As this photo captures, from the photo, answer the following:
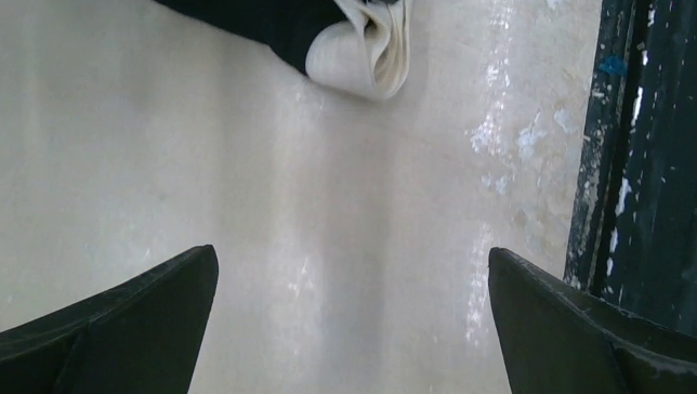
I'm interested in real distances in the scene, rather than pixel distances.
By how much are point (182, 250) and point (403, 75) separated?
5.36 inches

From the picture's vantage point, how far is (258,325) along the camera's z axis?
0.790ft

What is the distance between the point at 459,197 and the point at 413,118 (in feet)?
0.150

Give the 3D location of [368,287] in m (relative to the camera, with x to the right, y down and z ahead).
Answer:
(0.011, 0.046, 0.238)

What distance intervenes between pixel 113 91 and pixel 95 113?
0.013 meters

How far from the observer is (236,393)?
0.807 feet

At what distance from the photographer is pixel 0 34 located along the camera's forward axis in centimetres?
21.9

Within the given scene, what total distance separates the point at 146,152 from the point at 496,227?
176mm

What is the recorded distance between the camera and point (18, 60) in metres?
0.221

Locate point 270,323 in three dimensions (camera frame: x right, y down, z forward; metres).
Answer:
(-0.039, 0.064, 0.241)

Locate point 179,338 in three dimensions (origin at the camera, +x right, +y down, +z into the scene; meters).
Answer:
(-0.043, 0.036, 0.122)

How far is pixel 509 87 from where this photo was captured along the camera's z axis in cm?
22.4

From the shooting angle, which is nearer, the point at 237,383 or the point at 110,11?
the point at 110,11

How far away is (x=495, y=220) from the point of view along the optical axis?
0.767ft

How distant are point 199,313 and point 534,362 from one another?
3.57 inches

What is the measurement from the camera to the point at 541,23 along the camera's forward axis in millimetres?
220

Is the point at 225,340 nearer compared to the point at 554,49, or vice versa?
the point at 554,49

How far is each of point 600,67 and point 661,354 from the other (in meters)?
0.195

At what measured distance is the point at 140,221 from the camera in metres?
0.233

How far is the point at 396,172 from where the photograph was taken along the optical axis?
9.05 inches
